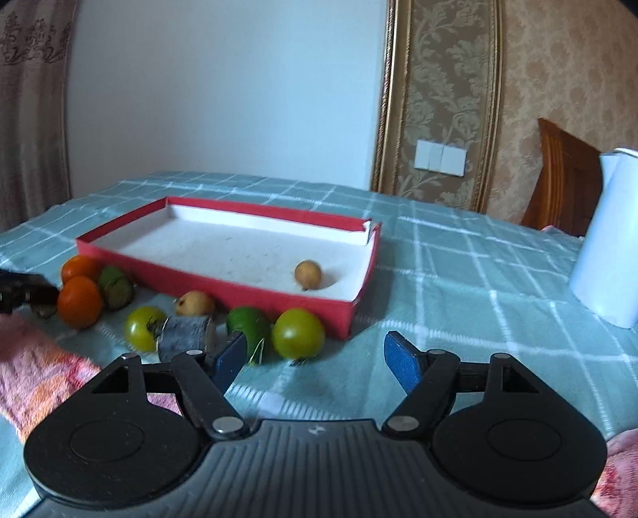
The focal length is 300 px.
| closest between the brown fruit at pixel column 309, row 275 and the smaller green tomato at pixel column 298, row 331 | the smaller green tomato |
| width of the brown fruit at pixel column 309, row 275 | 2.5 cm |
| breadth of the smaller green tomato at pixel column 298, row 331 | 3.3 cm |
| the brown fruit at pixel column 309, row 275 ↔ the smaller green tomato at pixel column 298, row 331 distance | 8.9 cm |
